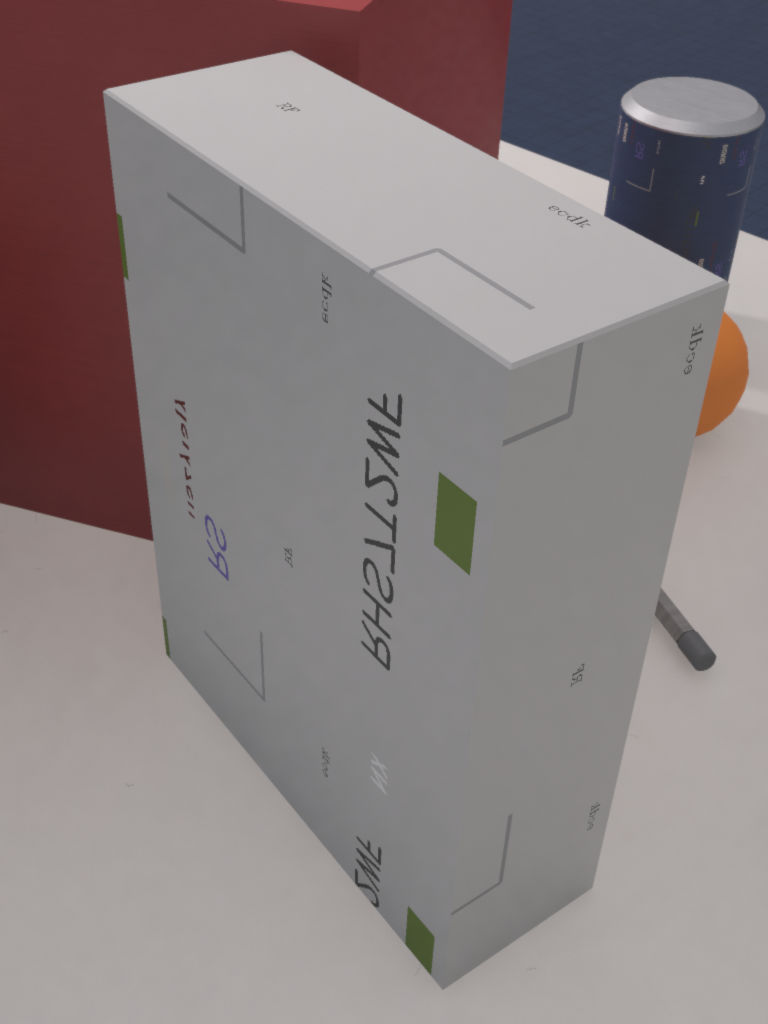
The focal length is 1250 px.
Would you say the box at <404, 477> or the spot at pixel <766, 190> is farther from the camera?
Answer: The spot at pixel <766, 190> is further.
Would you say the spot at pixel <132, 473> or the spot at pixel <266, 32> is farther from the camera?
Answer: The spot at pixel <132, 473> is further.
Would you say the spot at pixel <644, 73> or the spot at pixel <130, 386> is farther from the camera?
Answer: The spot at pixel <644, 73> is further.
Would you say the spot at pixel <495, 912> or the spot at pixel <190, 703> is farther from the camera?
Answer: The spot at pixel <190, 703> is further.
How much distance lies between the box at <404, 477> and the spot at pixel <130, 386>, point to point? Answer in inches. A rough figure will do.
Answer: Approximately 9 inches.
